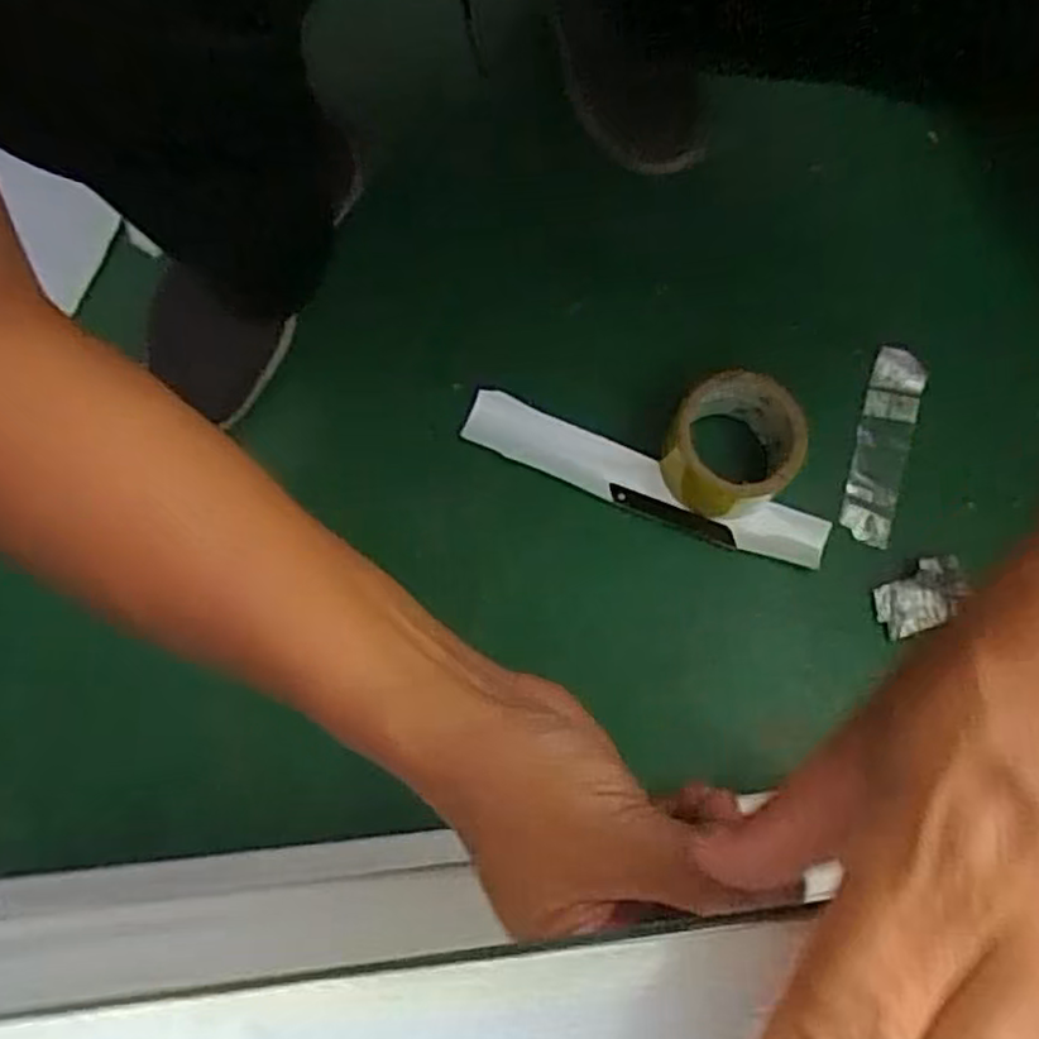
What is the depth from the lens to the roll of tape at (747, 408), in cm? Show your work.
Edge pixels: (733, 369), (733, 518)
True size parallel to the image plane ≈ 10.9 cm
Size in the image = 518 - 369 = 149 px
Focal length ≈ 850 px
Depth = focal length × true size / size in the image = 850 × 10.9 / 149 = 62.2 cm
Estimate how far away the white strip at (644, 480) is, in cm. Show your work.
Edge pixels: (469, 412), (822, 552)
True size parallel to the image plane ≈ 28.8 cm
Size in the image = √((822 - 469)² + (552 - 412)²) = 380 px
Depth = focal length × true size / size in the image = 850 × 28.8 / 380 = 64.4 cm
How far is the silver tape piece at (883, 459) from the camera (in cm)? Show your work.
Edge pixels: (905, 349), (858, 542)
True size parallel to the image plane ≈ 15.4 cm
Size in the image = √((905 - 858)² + (542 - 349)²) = 199 px
Depth = focal length × true size / size in the image = 850 × 15.4 / 199 = 65.8 cm
